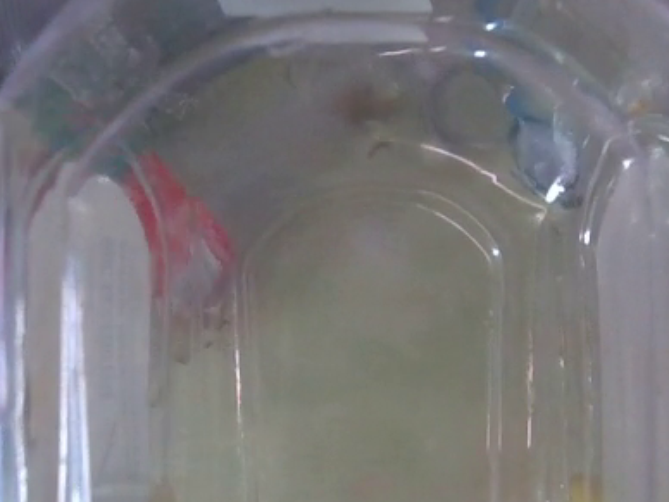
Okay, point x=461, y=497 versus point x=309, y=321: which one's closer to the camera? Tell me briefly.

It's point x=461, y=497.

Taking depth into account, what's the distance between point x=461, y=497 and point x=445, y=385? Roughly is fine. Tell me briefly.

Best guess: 4 centimetres.

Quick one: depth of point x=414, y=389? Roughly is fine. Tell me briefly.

Depth: 26 centimetres.

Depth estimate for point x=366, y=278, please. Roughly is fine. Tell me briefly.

29 centimetres, roughly.

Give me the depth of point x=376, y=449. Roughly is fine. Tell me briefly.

25 centimetres, roughly.

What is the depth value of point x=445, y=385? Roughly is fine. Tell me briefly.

It's about 26 centimetres away.

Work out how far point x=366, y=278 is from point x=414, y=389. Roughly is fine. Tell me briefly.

That's roughly 6 centimetres.

